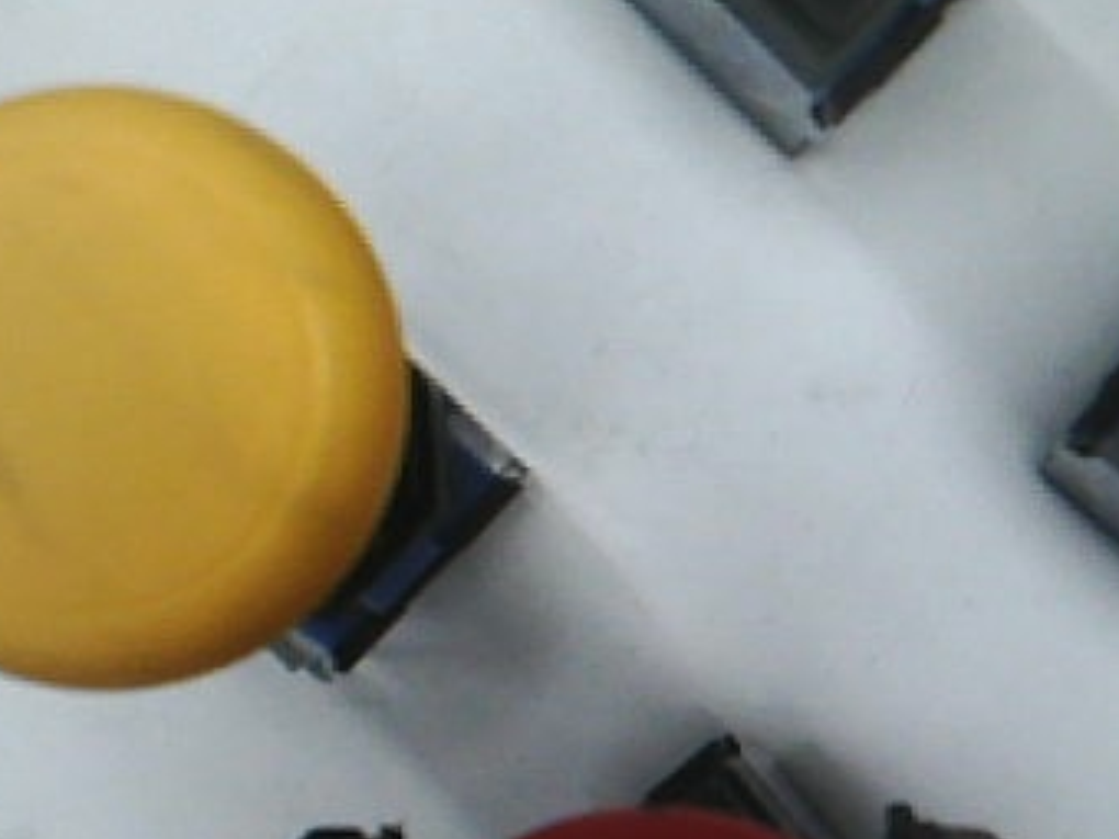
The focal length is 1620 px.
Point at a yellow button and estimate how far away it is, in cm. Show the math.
Location: (103, 370)
Edge pixels: (103, 90), (103, 682)
Size in pixels = 682 − 90 = 592 px
True size ≈ 3.7 cm
Depth = focal length × true size / size in pixels = 1620 × 3.7 / 592 = 10.1 cm
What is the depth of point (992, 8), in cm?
17.6
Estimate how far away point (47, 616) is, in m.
0.103
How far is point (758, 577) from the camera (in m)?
0.177
